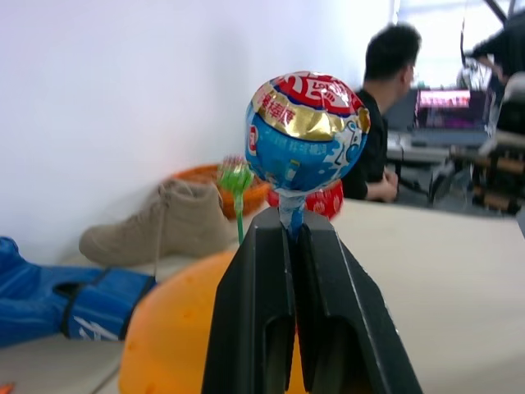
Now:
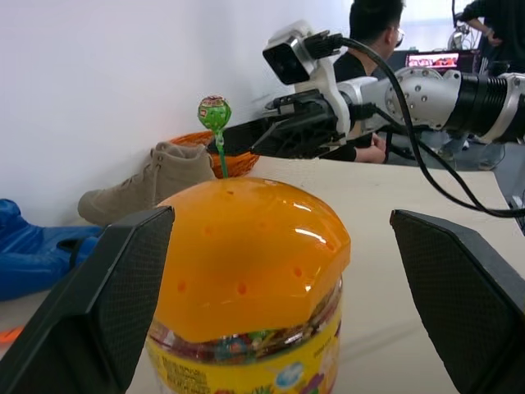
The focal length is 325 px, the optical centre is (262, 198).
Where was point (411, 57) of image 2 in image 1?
[422, 94]
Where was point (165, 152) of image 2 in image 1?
[173, 191]
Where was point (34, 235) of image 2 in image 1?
[30, 275]
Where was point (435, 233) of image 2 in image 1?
on the gripper
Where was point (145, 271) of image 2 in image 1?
on the gripper
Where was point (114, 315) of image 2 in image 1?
on the gripper
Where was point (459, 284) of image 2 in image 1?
on the gripper
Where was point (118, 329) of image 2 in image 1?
on the gripper
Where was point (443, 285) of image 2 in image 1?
on the gripper
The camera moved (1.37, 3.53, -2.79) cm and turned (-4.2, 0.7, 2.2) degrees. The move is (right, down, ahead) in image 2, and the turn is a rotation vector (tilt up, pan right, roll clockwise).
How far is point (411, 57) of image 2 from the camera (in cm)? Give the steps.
Match in image 1: (422, 94)
Lens distortion: small
With the camera's turn undone = (422, 94) rotated by (4.2, -0.7, -2.2) degrees = (417, 62)
Shift in x = 417 - 411 = 6 px, too small to triangulate
Estimated depth ≈ 154.2 cm
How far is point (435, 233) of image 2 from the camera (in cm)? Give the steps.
Match in image 1: it moves with the camera, so can't triangulate
Estimated depth ≈ 8.1 cm
